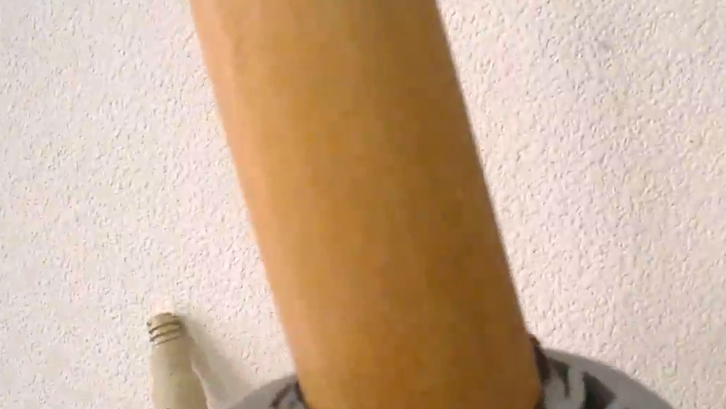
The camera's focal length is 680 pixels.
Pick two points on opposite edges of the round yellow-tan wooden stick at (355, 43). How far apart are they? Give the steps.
Real size ≈ 3.1 cm
Opposite edges: (213, 83), (440, 20)
Size in the image = √((440 − 213)² + (83 − 20)²) = 236 px
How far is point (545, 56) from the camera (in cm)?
34.1
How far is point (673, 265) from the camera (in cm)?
34.2
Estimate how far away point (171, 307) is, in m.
0.429
